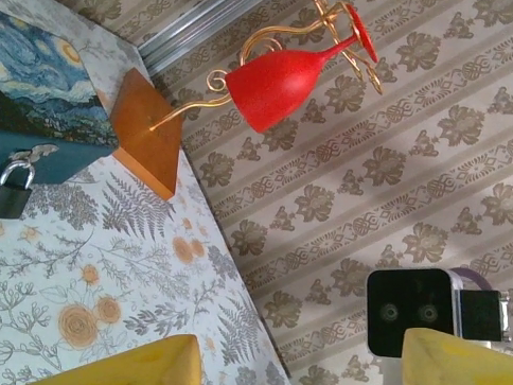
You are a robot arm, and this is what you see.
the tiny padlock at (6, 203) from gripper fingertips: 337 millimeters
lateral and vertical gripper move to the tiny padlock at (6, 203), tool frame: 236 millimeters left and 75 millimeters down
